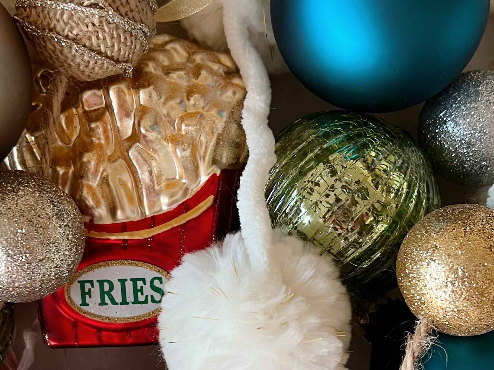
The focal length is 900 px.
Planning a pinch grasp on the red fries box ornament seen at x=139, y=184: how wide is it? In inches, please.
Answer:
2.9 in
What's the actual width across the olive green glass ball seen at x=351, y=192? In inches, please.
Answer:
2.3 in
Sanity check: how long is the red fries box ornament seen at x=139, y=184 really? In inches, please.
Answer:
4.1 in
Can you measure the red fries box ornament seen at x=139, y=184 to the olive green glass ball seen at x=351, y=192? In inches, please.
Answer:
2.7 in
